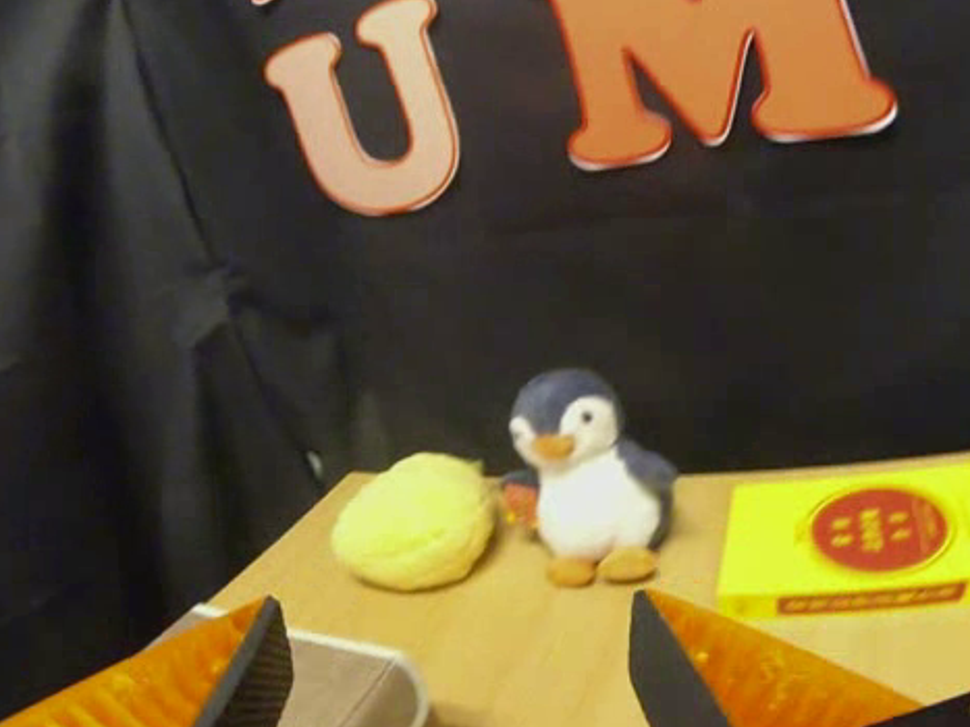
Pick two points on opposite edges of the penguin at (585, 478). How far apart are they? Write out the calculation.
Physical size ≈ 12.5 cm
Edges: (537, 491), (664, 458)
Size in the image = sqrt((664 - 537)^2 + (491 - 458)^2) = 131 px
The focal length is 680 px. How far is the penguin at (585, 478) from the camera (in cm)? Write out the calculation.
Depth = focal length * physical size / size in the image = 680 * 12.5 / 131 = 64.9 cm
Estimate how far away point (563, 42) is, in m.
0.715
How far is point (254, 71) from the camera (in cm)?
97.3
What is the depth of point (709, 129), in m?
0.674
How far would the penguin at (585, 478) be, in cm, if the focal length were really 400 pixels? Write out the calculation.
Depth = focal length * physical size / size in the image = 400 * 12.5 / 131 = 38.2 cm
